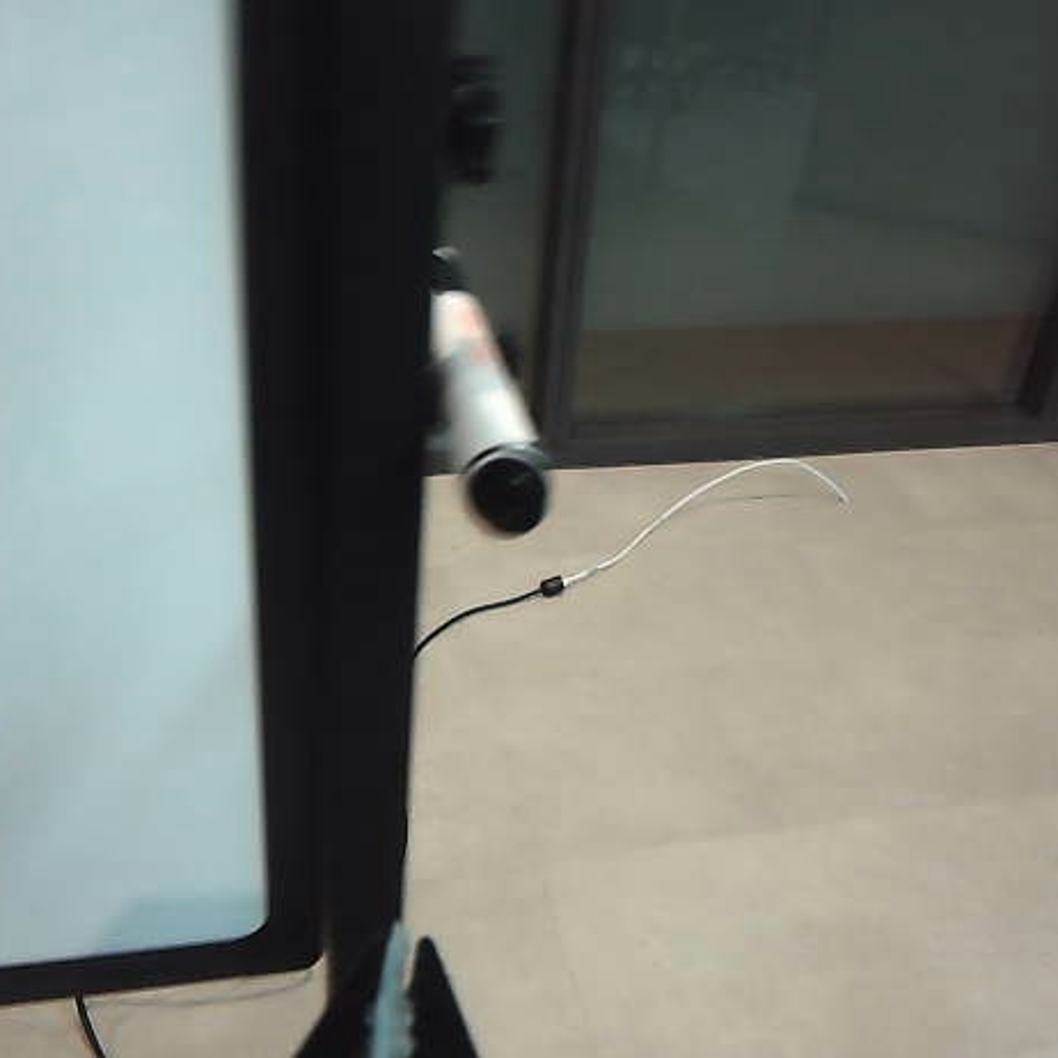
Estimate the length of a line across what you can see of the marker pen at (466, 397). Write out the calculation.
Real span ≈ 1.5 cm
Edges: (442, 408), (511, 378)
Apparent span = √((511 - 442)² + (408 - 378)²) = 75 px
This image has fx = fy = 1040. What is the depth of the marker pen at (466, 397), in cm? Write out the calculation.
Distance from the camera = focal length × real span / apparent span = 1040 × 1.5 / 75 = 20.8 cm
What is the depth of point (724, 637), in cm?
165.2
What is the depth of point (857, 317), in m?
2.011
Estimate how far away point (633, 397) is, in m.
2.023
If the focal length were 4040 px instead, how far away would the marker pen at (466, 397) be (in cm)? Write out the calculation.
Distance from the camera = focal length × real span / apparent span = 4040 × 1.5 / 75 = 80.8 cm
